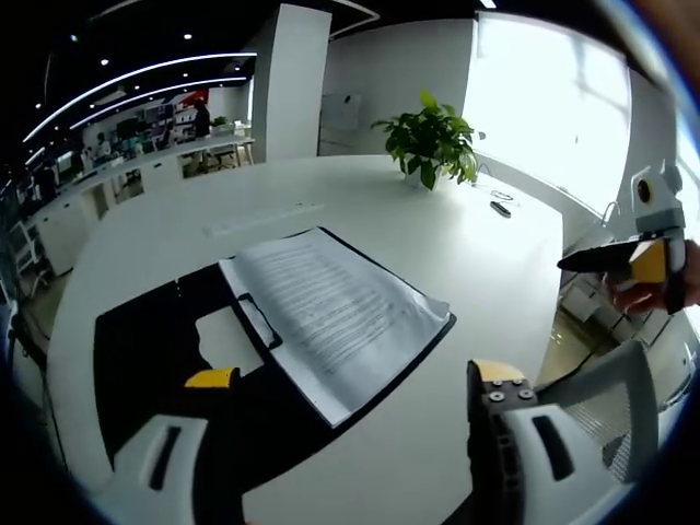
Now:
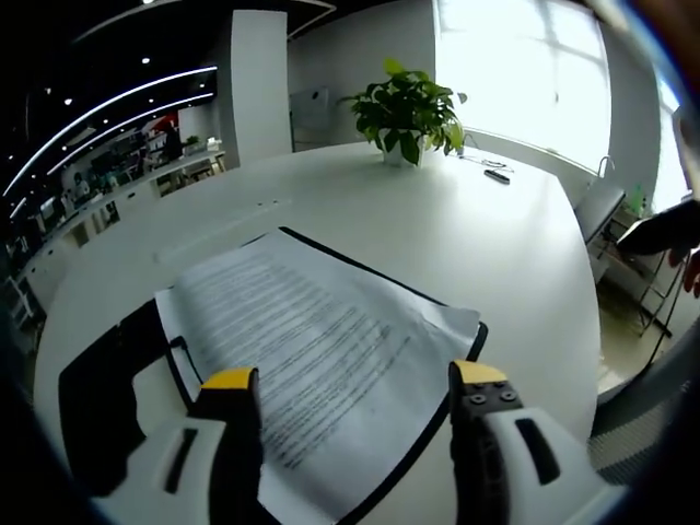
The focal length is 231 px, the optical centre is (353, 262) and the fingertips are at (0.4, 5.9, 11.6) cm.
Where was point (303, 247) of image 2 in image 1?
[338, 245]
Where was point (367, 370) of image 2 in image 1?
[378, 325]
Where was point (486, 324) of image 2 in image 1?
[454, 314]
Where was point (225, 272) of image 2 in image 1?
[282, 254]
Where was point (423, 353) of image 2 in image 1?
[412, 321]
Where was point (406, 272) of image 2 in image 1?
[411, 275]
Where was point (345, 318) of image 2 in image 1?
[367, 295]
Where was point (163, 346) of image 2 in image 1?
[229, 299]
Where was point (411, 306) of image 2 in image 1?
[408, 294]
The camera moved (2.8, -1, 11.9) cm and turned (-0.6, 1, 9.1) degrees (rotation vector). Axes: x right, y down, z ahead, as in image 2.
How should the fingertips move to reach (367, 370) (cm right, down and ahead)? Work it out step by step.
Same point in image 1: (378, 325)
Lens distortion: too large to triangulate
Depth ≈ 15.2 cm
Right of the camera ≈ 1.0 cm
Down from the camera ≈ 7.7 cm
From the fingertips = (right, down, depth) - fingertips = (1.0, 7.7, 15.2) - (0.4, 5.9, 11.6) = (0.6, 1.8, 3.6) cm
Between the fingers? no
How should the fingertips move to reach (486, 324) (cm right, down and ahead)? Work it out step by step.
Same point in image 1: (454, 314)
Lens distortion: too large to triangulate
Depth ≈ 18.9 cm
Right of the camera ≈ 12.8 cm
Down from the camera ≈ 6.0 cm
From the fingertips = (right, down, depth) - fingertips = (12.8, 6.0, 18.9) - (0.4, 5.9, 11.6) = (12.4, 0.1, 7.3) cm
Between the fingers? no
